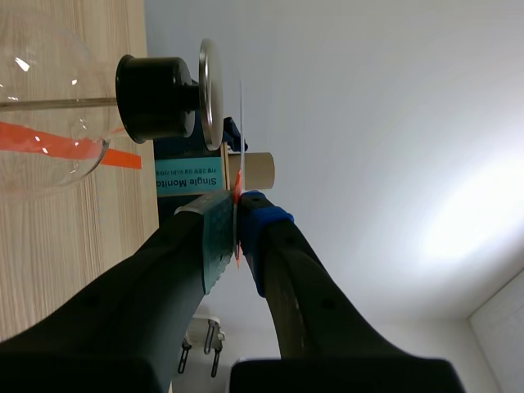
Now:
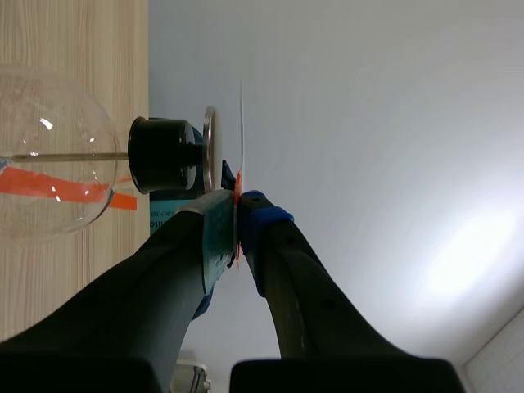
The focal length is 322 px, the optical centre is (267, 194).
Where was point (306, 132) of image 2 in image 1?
[315, 85]
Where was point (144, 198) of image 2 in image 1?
[148, 155]
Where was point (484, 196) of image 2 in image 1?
[500, 151]
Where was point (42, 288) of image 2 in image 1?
[48, 244]
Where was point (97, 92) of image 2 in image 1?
[90, 39]
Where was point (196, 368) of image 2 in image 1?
[211, 321]
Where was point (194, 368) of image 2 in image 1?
[208, 321]
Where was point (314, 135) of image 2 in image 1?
[324, 88]
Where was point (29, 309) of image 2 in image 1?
[36, 264]
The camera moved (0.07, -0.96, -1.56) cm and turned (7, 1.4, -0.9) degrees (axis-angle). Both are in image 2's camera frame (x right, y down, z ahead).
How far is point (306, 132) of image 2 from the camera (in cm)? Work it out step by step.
Same point in image 1: (315, 85)
Lens distortion: small
With the camera's turn undone = (315, 85) rotated by (-7, -1.4, 0.9) degrees = (307, 128)
Disparity in y = 128 - 132 = -4 px, too small to triangulate
Estimated depth ≈ 101.9 cm
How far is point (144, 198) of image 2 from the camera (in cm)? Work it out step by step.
Same point in image 1: (148, 155)
Lens distortion: small
With the camera's turn undone = (148, 155) rotated by (-7, -1.4, 0.9) degrees = (140, 192)
Disparity in y = 192 - 198 = -6 px, too small to triangulate
Estimated depth ≈ 51.6 cm
